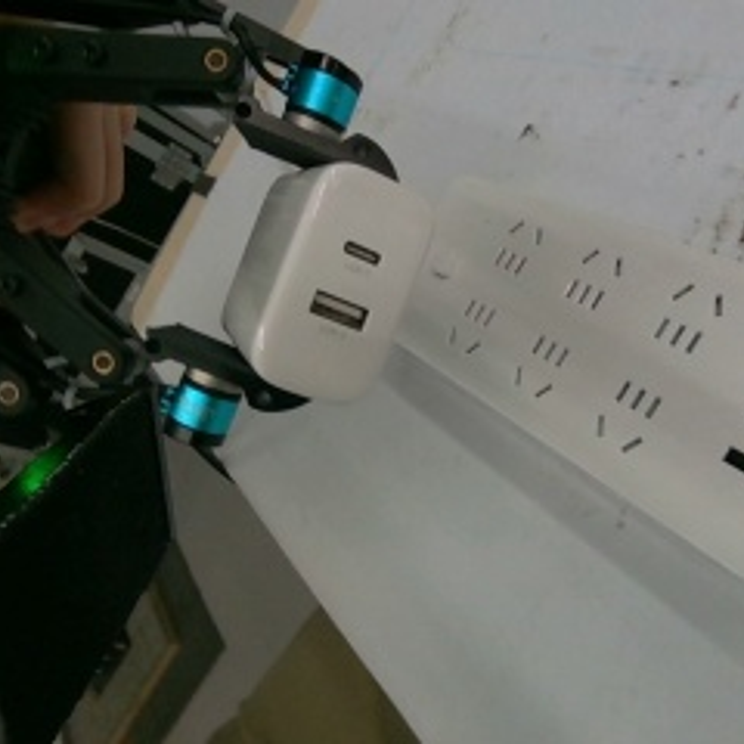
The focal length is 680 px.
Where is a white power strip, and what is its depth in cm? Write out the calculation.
Location: (624, 339)
Endpoints: (629, 504), (714, 258)
Size in the image = sqrt((714 - 629)**2 + (504 - 258)**2) = 260 px
True size ~ 8.7 cm
Distance from the camera = focal length * true size / size in the image = 680 * 8.7 / 260 = 22.8 cm
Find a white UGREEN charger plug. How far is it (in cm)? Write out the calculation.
Location: (342, 234)
Endpoints: (285, 385), (365, 171)
Size in the image = sqrt((365 - 285)**2 + (385 - 171)**2) = 228 px
True size ~ 4.6 cm
Distance from the camera = focal length * true size / size in the image = 680 * 4.6 / 228 = 13.7 cm
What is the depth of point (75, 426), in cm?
8.3
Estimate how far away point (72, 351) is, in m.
0.151
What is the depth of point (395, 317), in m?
0.142
